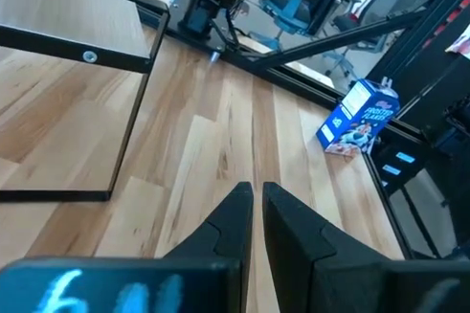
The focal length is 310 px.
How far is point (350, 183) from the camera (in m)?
0.48
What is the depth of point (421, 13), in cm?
51.9
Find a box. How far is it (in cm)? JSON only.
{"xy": [368, 108], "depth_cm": 46.2}
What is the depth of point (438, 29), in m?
0.54
